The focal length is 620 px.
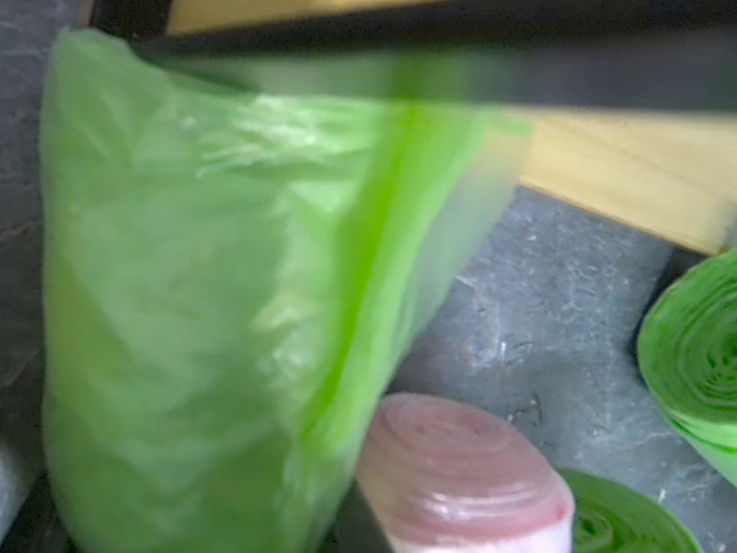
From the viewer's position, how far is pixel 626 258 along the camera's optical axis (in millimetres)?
215

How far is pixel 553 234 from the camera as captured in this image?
0.624 feet

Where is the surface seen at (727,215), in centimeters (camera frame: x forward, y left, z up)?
(22.5, -10.2, 2.0)

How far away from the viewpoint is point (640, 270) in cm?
22.1

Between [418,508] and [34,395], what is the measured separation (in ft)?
0.228

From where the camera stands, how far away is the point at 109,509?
0.070 metres

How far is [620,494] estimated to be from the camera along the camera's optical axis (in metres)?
0.189

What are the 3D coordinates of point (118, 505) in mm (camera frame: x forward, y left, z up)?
(69, 28, -24)

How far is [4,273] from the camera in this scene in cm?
9.5

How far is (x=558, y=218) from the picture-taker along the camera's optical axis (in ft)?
0.624

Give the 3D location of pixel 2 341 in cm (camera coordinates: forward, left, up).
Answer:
(9.8, 6.3, -1.2)

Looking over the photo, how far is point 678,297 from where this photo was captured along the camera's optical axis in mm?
223

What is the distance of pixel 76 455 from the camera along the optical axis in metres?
0.069

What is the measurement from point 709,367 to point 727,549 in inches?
4.33
